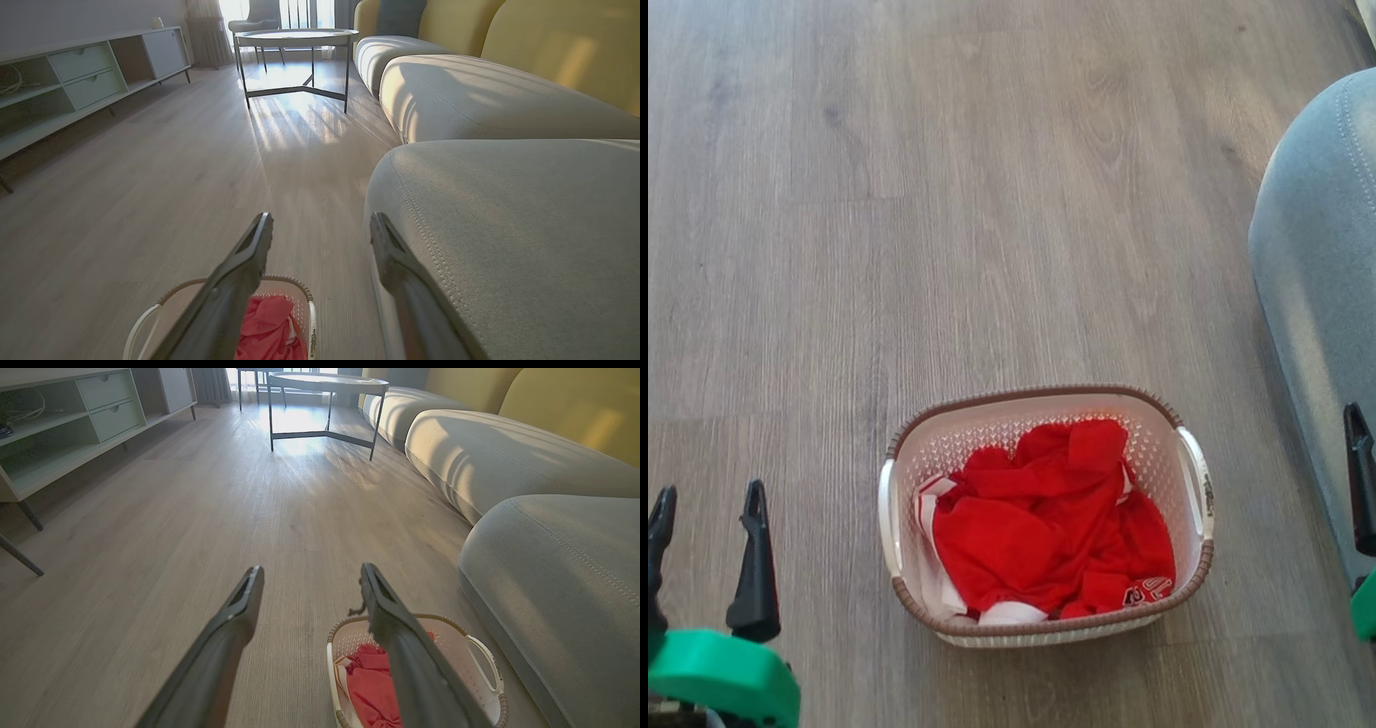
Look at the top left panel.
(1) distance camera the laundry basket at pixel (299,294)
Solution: 18.4 inches
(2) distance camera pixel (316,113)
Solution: 68.1 inches
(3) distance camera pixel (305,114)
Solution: 66.9 inches
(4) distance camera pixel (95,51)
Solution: 58.2 inches
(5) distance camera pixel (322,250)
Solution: 28.5 inches
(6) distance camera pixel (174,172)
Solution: 44.5 inches
